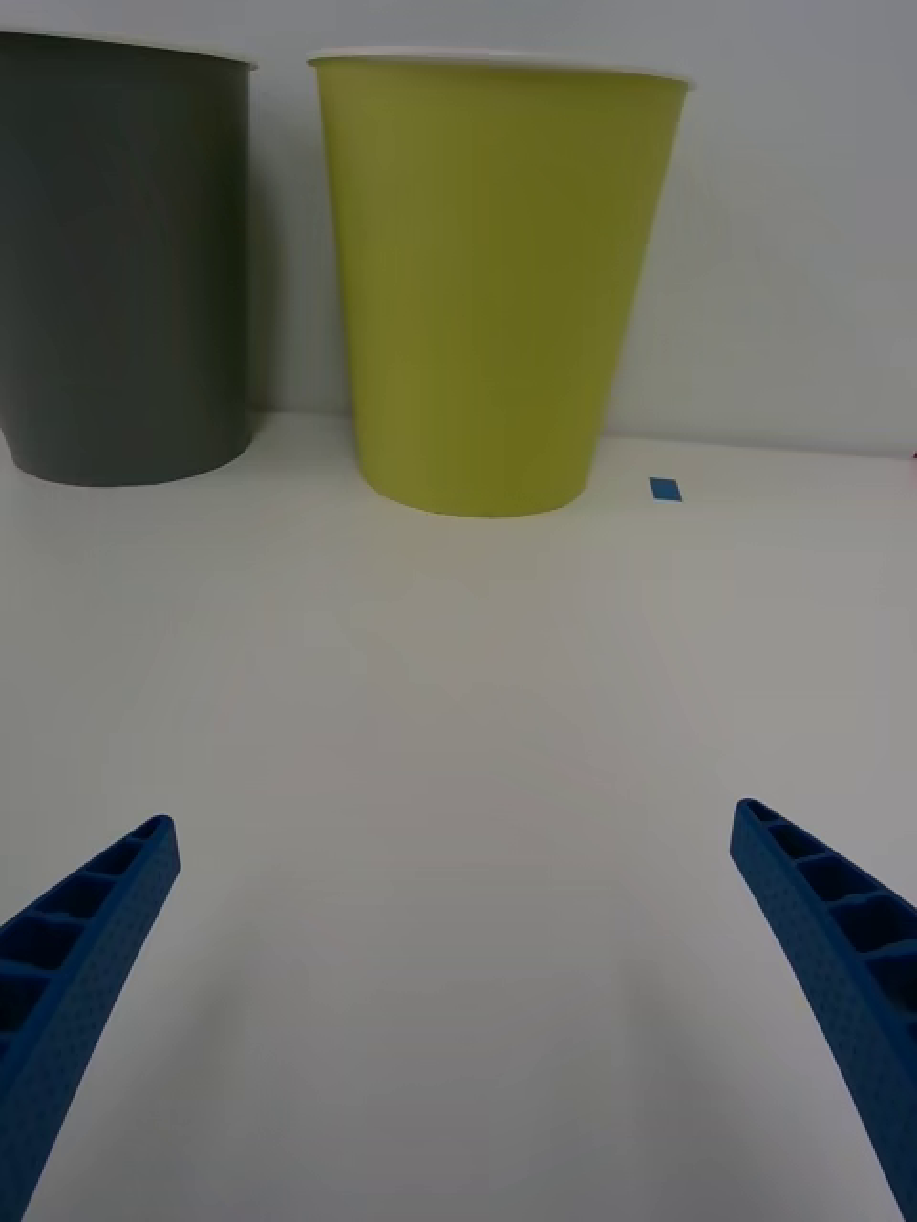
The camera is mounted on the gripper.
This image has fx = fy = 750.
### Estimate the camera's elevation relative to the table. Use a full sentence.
The camera is 19.7 centimeters above the table.

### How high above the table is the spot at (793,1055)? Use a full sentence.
Relative to the table, the height of the spot at (793,1055) is 0.0 centimeters.

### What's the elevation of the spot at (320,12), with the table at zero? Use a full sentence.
Relative to the table, the height of the spot at (320,12) is 25.9 centimeters.

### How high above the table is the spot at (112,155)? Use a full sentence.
Relative to the table, the height of the spot at (112,155) is 18.0 centimeters.

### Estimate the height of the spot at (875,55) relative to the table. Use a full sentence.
The spot at (875,55) is 25.4 centimeters above the table.

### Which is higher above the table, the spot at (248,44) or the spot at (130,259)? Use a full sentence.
Of the spot at (248,44) and the spot at (130,259), the spot at (248,44) is higher.

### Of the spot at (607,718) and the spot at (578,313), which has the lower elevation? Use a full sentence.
Of the spot at (607,718) and the spot at (578,313), the spot at (607,718) is lower.

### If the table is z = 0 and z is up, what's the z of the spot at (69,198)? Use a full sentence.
The spot at (69,198) is 16.1 centimeters above the table.

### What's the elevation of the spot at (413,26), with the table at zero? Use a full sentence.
The spot at (413,26) is 25.5 centimeters above the table.

